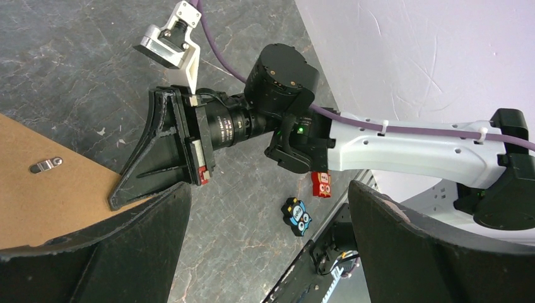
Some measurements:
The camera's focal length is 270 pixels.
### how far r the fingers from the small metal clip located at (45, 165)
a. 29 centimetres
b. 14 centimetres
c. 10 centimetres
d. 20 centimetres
d

